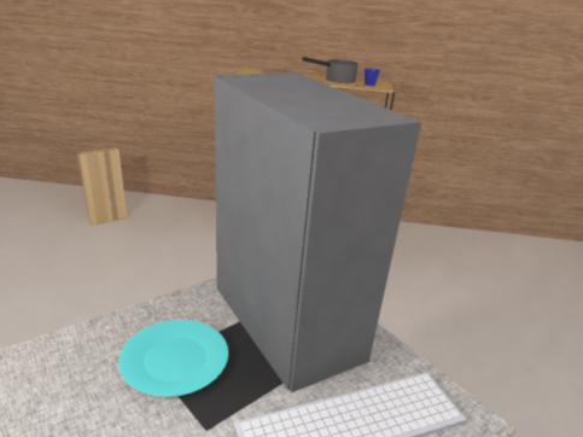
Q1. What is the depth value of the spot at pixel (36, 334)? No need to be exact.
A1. around 2136 millimeters

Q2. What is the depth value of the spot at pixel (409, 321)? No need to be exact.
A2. around 2426 millimeters

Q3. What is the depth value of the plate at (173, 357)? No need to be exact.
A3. around 988 millimeters

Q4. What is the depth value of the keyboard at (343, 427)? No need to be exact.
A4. around 846 millimeters

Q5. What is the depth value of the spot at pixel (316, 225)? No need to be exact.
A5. around 760 millimeters

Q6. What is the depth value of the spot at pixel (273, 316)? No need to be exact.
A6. around 935 millimeters

